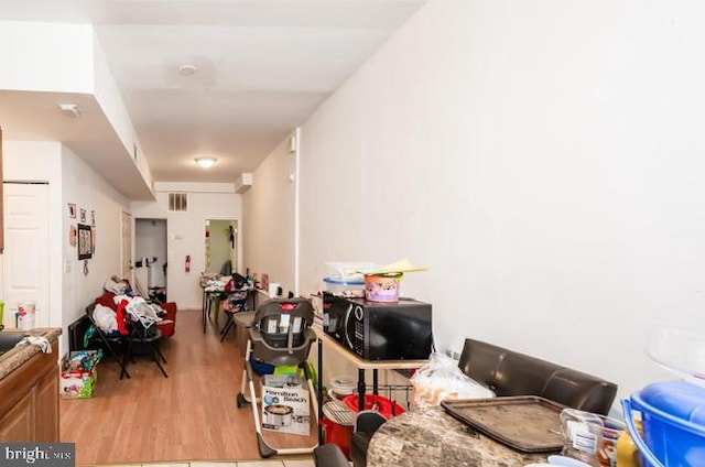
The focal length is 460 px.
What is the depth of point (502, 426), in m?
1.048
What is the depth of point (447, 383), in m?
1.524
